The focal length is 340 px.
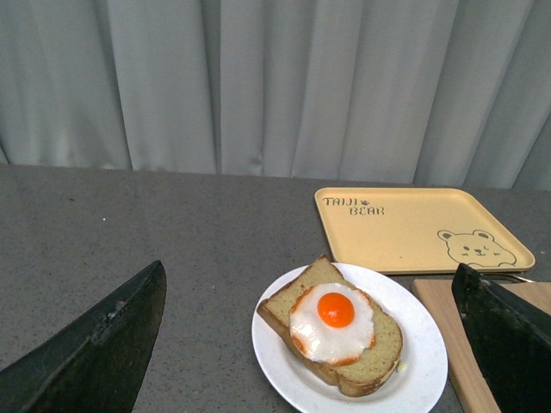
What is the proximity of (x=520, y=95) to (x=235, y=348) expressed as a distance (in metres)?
0.684

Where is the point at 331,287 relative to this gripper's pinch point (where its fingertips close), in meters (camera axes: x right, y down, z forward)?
(0.049, 0.062, 0.262)

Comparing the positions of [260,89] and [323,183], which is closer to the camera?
[260,89]

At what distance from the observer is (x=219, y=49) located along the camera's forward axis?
1.924ft

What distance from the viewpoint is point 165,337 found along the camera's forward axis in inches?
15.09

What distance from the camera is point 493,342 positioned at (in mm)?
82

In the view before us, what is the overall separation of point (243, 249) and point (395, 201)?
32.6 centimetres

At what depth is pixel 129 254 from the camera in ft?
1.633

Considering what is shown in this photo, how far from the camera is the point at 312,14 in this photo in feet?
1.815

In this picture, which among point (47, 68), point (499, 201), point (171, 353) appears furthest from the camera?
point (499, 201)

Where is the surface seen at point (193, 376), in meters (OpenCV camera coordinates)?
(-0.083, 0.167, 0.346)

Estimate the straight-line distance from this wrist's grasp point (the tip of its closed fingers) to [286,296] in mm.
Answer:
258

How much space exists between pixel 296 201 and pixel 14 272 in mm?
447

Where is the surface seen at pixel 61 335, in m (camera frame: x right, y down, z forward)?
(-0.042, 0.025, 0.068)

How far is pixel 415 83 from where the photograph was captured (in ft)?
2.013

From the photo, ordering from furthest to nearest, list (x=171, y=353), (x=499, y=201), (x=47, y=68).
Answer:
(x=499, y=201) > (x=47, y=68) > (x=171, y=353)

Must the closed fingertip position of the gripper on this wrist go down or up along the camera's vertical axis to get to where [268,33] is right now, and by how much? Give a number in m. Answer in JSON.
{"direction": "up", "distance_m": 0.316}

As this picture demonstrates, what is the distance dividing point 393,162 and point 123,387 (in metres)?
0.703

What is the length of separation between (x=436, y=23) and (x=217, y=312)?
0.564 m

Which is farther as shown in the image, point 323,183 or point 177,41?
point 323,183

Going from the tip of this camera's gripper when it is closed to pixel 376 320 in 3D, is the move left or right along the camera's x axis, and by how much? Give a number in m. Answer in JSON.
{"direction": "right", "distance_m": 0.093}

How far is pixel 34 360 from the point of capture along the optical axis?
0.062m

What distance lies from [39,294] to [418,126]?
2.213 feet

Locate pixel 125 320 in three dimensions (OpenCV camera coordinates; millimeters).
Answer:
(-33, 24, 75)

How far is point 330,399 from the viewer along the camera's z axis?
0.314m

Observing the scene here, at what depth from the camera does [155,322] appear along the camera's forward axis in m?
0.090
